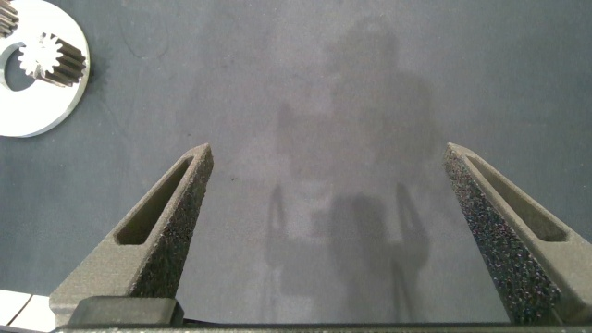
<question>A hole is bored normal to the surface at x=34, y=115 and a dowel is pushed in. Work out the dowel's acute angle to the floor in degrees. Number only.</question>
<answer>90</answer>
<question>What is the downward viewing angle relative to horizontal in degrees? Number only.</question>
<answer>80</answer>
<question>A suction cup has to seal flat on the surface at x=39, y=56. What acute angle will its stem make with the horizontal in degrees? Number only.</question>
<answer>87</answer>
